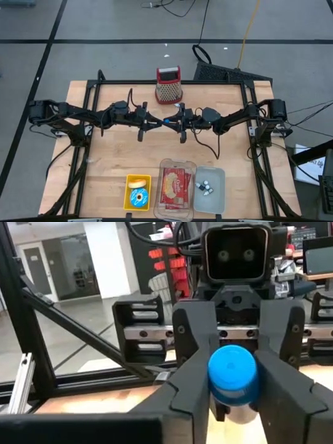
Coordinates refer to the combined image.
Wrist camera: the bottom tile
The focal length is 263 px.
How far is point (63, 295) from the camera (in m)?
5.024
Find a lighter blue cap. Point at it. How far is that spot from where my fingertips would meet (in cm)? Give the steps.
Where the fingertips would meet: at (230, 358), depth ≈ 10.9 cm
Lighter blue cap: at (233, 373), depth ≈ 8.7 cm
Ahead = object depth - fingertip depth = 8.7 - 10.9 = -2.2 cm
Right of the fingertips ≈ -0.1 cm
Down from the fingertips ≈ 0.1 cm
Straight-line distance = sqrt(ahead^2 + right^2 + down^2) = sqrt((-2.2)^2 + (-0.1)^2 + 0.1^2) = 2.2 cm
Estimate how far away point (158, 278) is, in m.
2.520
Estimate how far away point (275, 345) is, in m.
0.155
